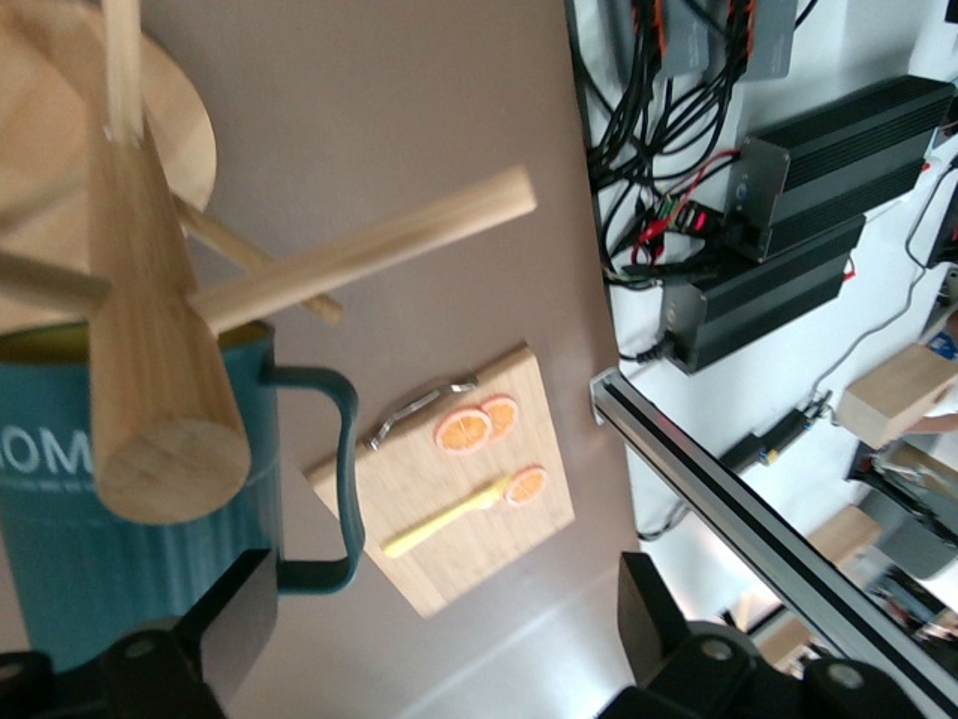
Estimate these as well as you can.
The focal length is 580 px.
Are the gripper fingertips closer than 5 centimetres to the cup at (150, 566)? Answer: No
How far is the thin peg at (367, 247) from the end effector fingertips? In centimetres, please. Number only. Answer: 9.8
